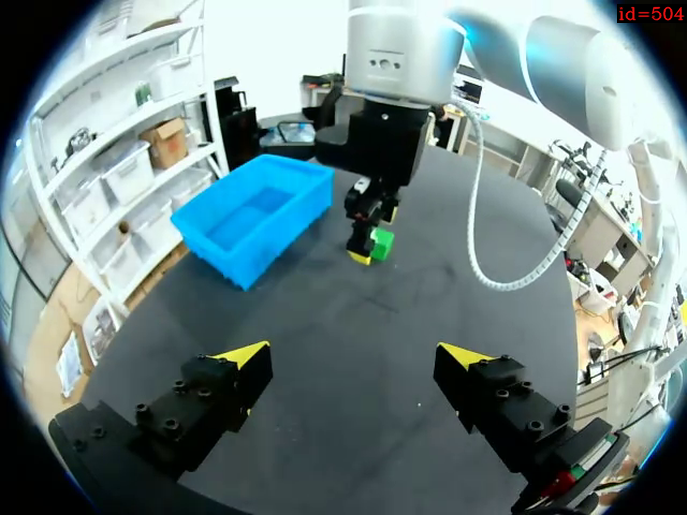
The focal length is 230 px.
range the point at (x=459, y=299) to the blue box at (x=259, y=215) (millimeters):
350
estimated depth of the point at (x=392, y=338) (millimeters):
245
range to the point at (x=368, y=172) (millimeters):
201
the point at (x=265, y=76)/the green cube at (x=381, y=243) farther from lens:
point at (x=265, y=76)
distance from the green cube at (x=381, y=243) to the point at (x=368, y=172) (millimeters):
120
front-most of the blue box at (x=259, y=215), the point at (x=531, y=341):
point at (x=531, y=341)
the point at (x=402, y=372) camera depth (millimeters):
219
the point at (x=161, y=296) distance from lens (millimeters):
246
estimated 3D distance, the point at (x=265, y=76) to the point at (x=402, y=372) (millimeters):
2383
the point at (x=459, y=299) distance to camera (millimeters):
285
